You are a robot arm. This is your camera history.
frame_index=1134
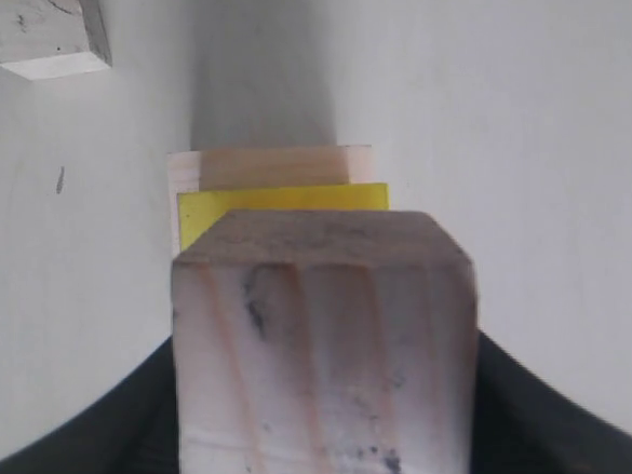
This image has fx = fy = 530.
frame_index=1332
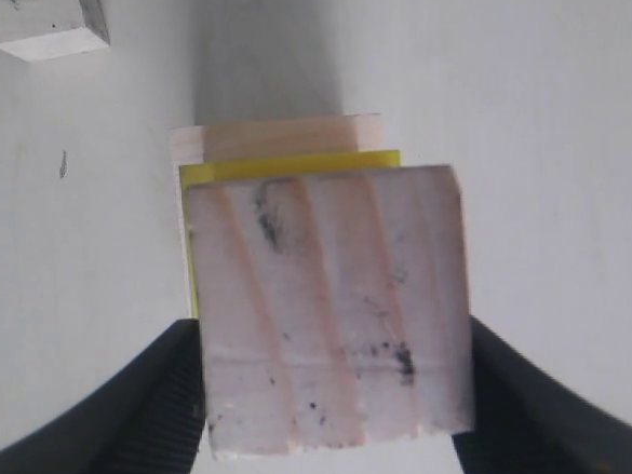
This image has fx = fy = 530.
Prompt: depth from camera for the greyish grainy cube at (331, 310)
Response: Roughly 10.2 cm

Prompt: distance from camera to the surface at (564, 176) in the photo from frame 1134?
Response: Roughly 32.2 cm

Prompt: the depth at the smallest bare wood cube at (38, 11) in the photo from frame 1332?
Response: Roughly 23.7 cm

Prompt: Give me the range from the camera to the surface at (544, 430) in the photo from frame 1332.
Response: Roughly 7.7 cm

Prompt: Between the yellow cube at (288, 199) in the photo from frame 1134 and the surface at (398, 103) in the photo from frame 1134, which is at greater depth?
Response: The surface at (398, 103) in the photo from frame 1134

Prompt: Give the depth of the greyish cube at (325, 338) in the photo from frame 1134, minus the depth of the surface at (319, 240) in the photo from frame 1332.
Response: -2.4 cm

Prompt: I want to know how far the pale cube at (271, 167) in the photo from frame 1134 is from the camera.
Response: Roughly 21.8 cm

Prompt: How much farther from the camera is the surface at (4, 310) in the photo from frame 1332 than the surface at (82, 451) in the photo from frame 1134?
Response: 21.5 cm

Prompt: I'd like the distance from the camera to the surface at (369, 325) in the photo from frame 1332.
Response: Roughly 10.3 cm

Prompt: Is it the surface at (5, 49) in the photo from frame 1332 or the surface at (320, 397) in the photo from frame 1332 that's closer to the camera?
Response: The surface at (320, 397) in the photo from frame 1332

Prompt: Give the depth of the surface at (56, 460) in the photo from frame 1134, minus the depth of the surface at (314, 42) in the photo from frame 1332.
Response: -22.1 cm

